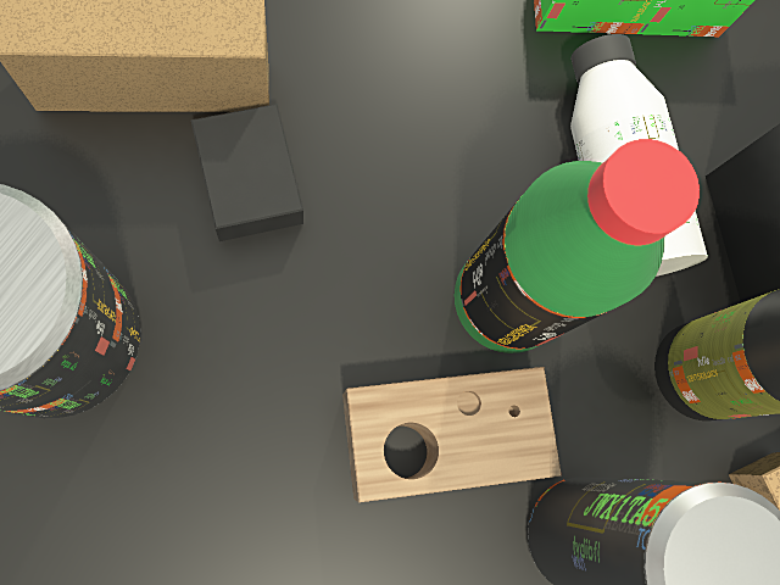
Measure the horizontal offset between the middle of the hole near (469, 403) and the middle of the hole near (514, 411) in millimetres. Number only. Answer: 21
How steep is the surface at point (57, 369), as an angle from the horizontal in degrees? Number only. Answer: 90
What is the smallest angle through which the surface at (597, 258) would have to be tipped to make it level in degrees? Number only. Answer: 65
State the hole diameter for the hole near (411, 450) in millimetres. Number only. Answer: 24
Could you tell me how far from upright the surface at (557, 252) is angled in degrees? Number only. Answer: 25
